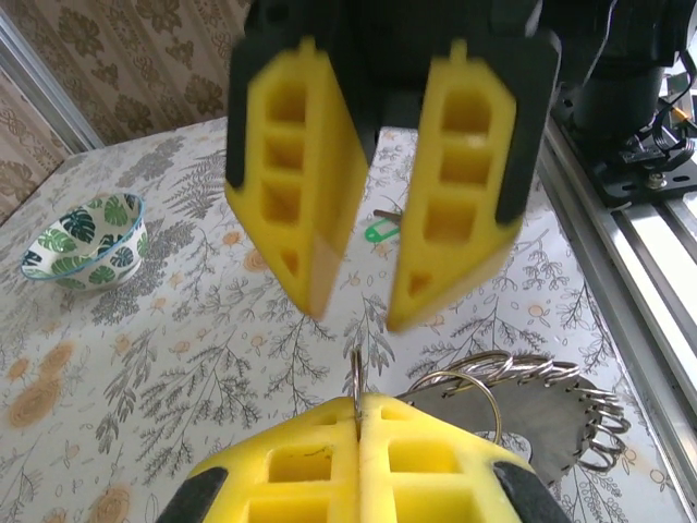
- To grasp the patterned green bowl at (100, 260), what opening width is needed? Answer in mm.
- 119 mm or so.
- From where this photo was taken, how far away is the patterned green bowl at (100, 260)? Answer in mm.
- 373 mm from the camera.
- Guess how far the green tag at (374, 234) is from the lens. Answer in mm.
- Approximately 377 mm.
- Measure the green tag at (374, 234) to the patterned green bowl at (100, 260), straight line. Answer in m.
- Around 0.243 m, point to point.
